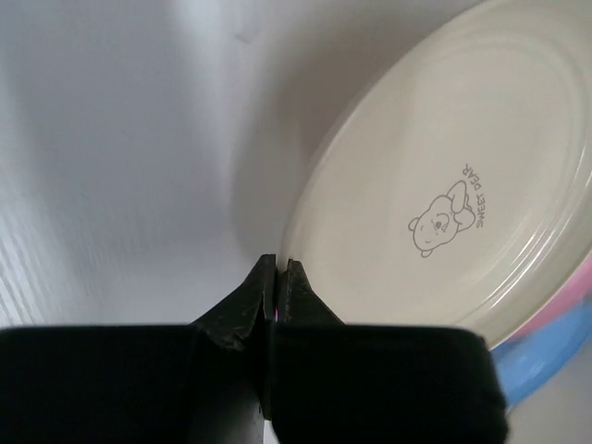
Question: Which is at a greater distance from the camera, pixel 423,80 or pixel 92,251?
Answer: pixel 92,251

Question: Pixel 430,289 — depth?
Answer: 8.4 inches

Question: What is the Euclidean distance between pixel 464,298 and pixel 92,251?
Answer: 8.4 inches

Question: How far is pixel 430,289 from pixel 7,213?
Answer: 8.4 inches

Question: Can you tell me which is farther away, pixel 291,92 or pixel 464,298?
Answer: pixel 464,298

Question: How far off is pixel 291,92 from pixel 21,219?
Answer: 5.3 inches

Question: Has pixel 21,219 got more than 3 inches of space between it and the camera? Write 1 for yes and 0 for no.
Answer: 1

